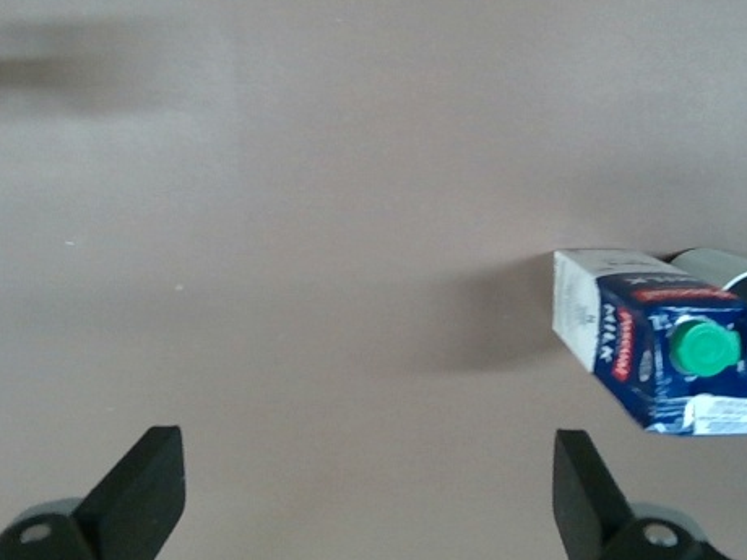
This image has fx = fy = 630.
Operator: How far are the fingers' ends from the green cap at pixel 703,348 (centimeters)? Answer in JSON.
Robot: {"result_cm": 26}
